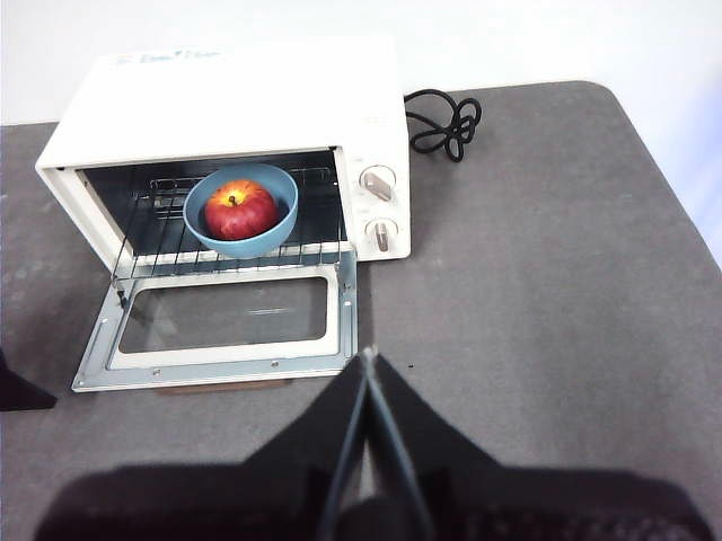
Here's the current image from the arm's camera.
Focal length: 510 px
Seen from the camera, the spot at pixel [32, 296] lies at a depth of 64cm.
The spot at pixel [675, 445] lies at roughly 48cm from the camera.
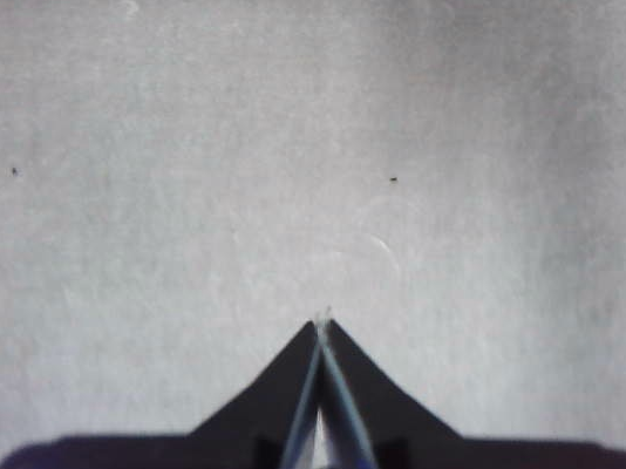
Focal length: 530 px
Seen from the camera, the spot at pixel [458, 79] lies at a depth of 37cm.
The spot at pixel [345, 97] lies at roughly 36cm from the camera.
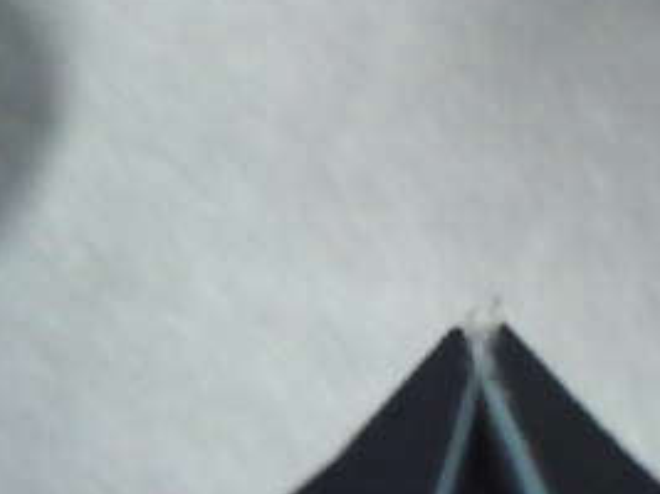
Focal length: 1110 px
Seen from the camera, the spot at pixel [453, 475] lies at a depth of 10cm.
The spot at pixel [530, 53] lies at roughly 34cm from the camera.
